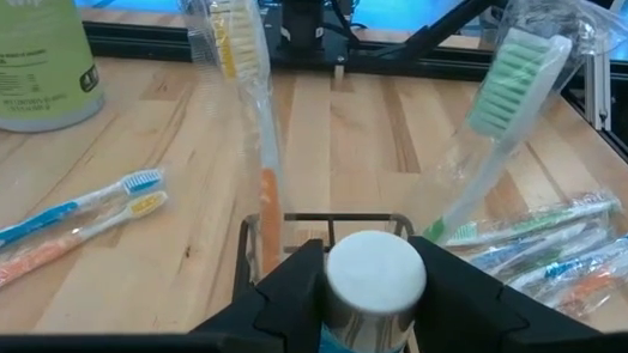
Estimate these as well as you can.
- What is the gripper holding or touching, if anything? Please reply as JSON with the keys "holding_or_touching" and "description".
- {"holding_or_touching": true, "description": "an object with a round white top, between the black fingers"}
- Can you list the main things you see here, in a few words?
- Wrapped toothbrushes, a wire holder, a green container, a white-topped object, black gripper fingers
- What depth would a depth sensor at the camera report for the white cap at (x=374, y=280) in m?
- 0.085 m
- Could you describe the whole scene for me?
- A wooden tabletop holds several toothbrushes in clear plastic wrappers, some lying on the left and right and two standing upright near a dark wire holder. A green container stands at the upper left, and a black metal frame runs along the back. In the foreground, black gripper fingers are on either side of an object with a round white top.
